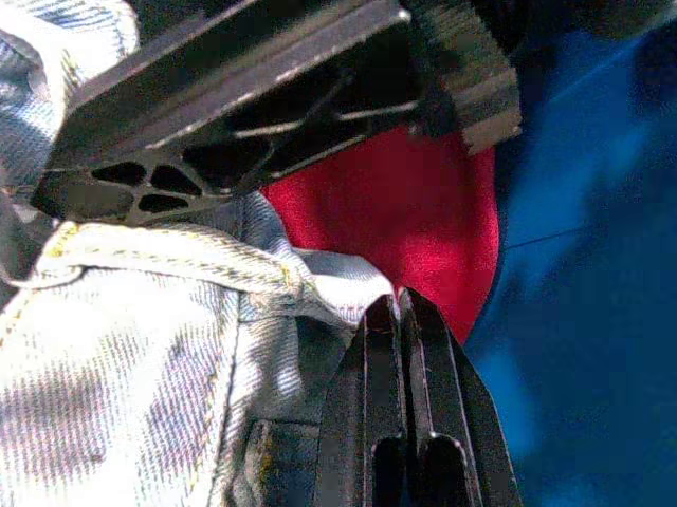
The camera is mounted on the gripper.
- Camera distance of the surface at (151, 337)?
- ~8.3 cm
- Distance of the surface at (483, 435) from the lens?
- ~6.8 cm
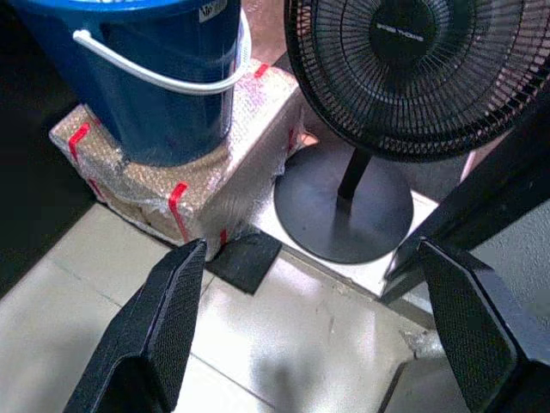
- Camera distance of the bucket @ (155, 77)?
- ~37.6 cm
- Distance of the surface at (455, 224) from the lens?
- ~50.7 cm
